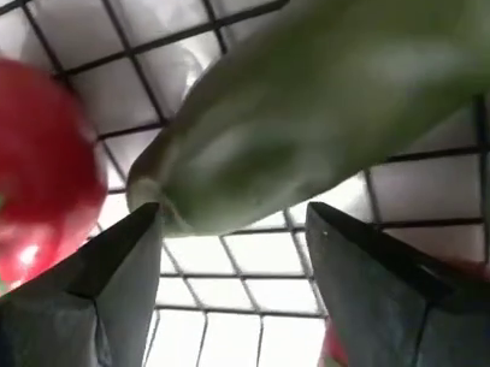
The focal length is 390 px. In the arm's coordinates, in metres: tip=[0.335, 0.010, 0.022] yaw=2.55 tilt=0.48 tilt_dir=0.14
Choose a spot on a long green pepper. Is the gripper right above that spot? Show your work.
Long green pepper: pixel (350, 67)
Spot straight below the gripper: (233, 222)
Offset right in the image ≈ 0.021 m
Offset up in the image ≈ 0.044 m
Image right, in the arm's axes = (cos(yaw), sin(yaw)) = (cos(2.55), sin(2.55)) = (-0.830, 0.558)
Image up, in the arm's axes = (-sin(yaw), cos(yaw)) = (-0.558, -0.830)
Move = offset right · image right + offset up · image up = 0.021 · (-0.830, 0.558) + 0.044 · (-0.558, -0.830) = (-0.042, -0.025) m
Goal = tip + move = (0.335, 0.010) + (-0.042, -0.025) = (0.293, -0.015) m
Length of the move = √((-0.042)² + (-0.025)²) = 0.049 m
Lined up (within 0.02 m)? 0.049 ≥ 0.02, so no
